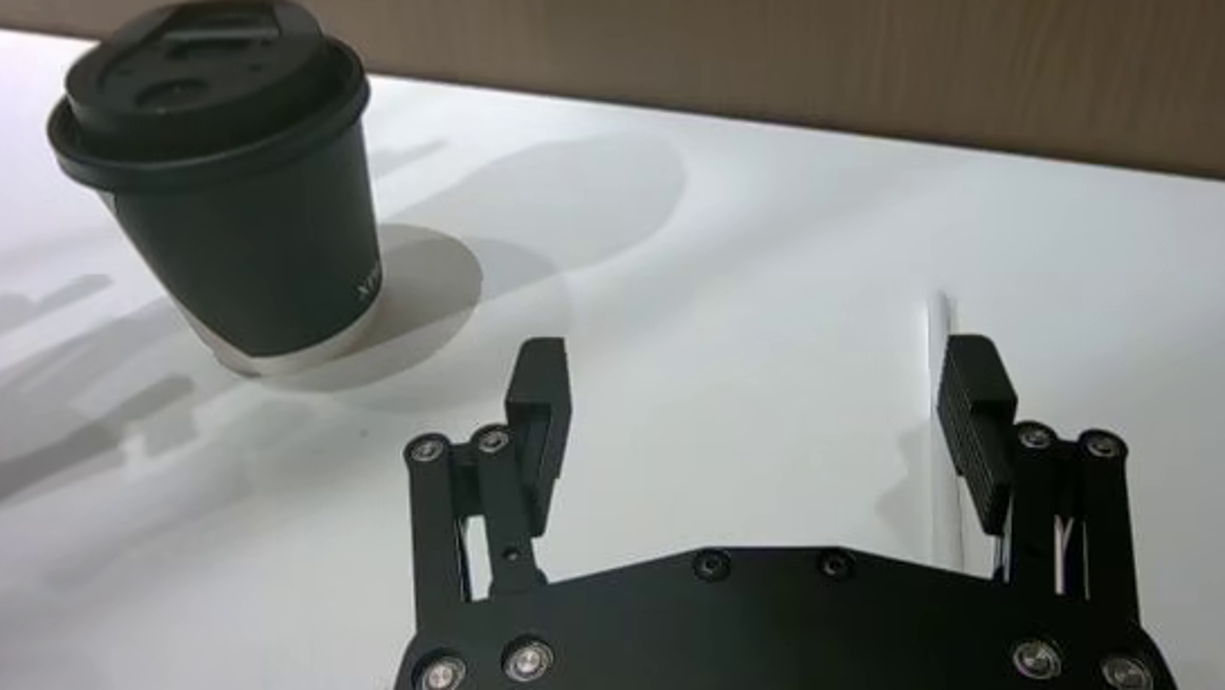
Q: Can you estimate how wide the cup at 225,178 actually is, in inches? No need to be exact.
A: 5 in.
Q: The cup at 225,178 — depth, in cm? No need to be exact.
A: 24 cm.
